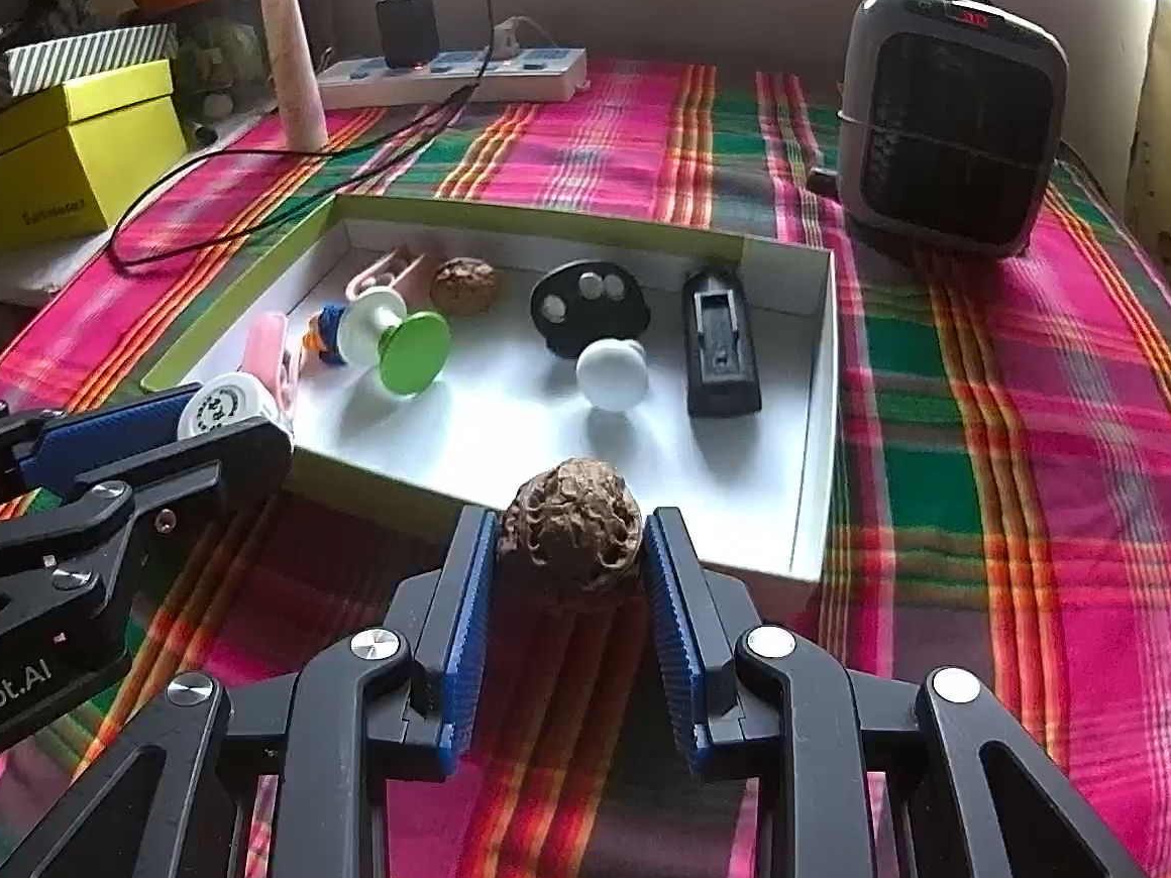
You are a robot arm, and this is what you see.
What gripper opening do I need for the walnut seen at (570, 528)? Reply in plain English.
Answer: I'd estimate 2.6 centimeters.
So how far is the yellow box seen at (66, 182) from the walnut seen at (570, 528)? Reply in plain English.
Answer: They're about 50.1 centimeters apart.
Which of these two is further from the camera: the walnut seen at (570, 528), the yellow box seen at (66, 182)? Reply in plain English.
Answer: The more distant is the yellow box.
